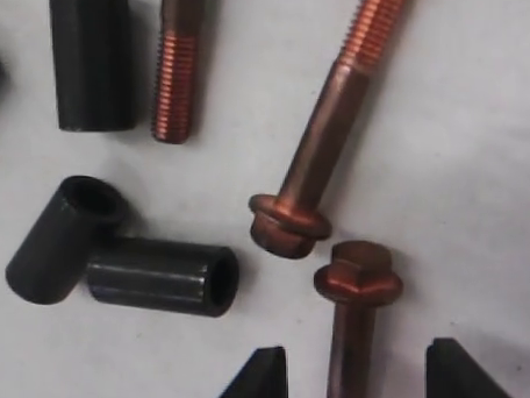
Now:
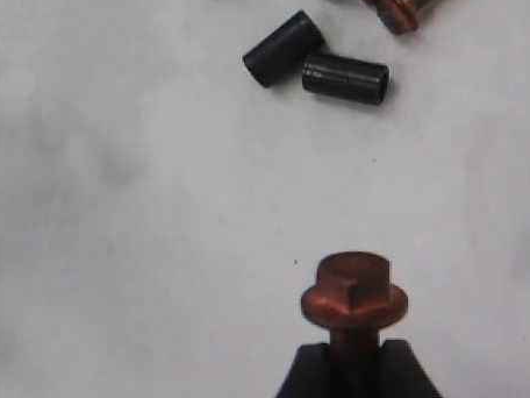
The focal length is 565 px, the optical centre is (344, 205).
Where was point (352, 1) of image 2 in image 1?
[149, 140]
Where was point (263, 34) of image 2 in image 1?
[41, 205]
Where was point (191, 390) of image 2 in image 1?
out of view
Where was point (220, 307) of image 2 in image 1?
out of view
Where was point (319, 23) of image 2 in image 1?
[114, 181]
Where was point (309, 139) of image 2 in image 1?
[148, 355]
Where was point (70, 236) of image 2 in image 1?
out of view
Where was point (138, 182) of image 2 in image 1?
out of view
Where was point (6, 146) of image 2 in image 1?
out of view
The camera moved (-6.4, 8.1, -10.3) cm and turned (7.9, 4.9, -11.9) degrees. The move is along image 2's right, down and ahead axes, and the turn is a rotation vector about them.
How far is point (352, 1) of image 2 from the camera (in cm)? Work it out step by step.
Match in image 1: (149, 140)
Lens distortion: small
With the camera's turn undone = (149, 140) rotated by (-7.9, -4.9, 11.9) degrees = (106, 172)
Disparity in x = 106 - 352 = -246 px
Pixels from centre = 106 - 344 = -238 px
Depth = (focal length * move right - pixels from centre * move ahead) / disparity = (565 * (-6.4) - (-238) * (-10.3)) / (-246) = (-3616 - 2451.4) / (-246) = -6067.4 / (-246) = 24.7 cm
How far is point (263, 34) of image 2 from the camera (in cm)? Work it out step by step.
Match in image 1: (41, 205)
Lens distortion: small
With the camera's turn undone = (41, 205) rotated by (-7.9, -4.9, 11.9) degrees = (-26, 213)
Disparity in x = -26 - 263 = -289 px
Pixels from centre = -26 - 344 = -370 px
Depth = (focal length * move right - pixels from centre * move ahead) / disparity = (565 * (-6.4) - (-370) * (-10.3)) / (-289) = (-3616 - 3811) / (-289) = -7427 / (-289) = 25.7 cm
